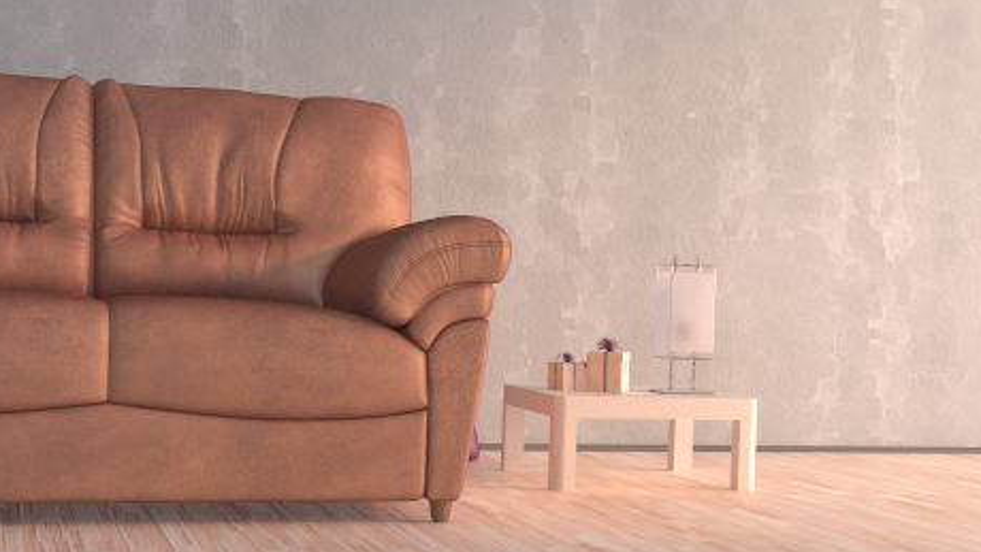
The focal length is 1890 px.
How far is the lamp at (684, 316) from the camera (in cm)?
506.6
